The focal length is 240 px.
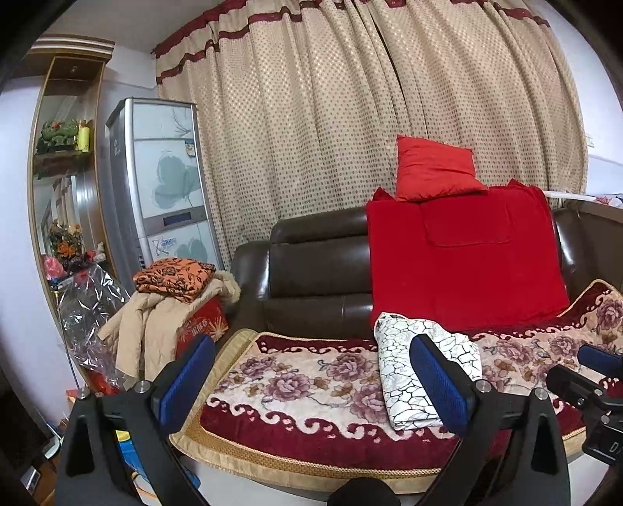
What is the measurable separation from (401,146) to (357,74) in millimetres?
460

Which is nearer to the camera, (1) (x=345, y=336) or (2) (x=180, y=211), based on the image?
(1) (x=345, y=336)

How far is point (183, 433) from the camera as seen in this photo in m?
0.501

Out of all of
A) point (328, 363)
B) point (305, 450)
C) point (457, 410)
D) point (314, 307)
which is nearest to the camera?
point (457, 410)

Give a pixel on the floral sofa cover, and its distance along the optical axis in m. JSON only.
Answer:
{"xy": [311, 373], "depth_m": 0.684}

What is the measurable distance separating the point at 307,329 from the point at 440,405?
2.911 feet

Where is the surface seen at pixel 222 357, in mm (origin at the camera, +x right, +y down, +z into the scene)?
(-324, 336, 793)

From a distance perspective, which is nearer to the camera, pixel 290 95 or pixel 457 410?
pixel 457 410

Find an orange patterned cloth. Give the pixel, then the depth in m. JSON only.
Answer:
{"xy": [175, 276], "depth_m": 0.718}

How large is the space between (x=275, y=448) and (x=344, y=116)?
4.457 ft

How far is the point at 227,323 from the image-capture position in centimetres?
91.2

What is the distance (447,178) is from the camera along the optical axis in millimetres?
871

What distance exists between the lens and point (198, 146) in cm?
120.4

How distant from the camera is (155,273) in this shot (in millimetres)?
698

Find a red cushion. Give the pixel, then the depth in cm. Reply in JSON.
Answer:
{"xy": [433, 167], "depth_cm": 92.3}

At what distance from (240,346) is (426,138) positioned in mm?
1324

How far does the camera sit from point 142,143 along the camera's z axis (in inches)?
33.94

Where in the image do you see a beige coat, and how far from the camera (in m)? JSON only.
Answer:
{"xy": [147, 319], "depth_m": 0.607}

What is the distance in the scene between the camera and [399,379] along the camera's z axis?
18.41 inches

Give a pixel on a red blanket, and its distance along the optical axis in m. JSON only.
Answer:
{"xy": [463, 257], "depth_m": 0.797}

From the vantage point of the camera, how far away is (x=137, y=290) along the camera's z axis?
2.161 feet

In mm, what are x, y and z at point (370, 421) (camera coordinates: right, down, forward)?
(140, 359, 456)
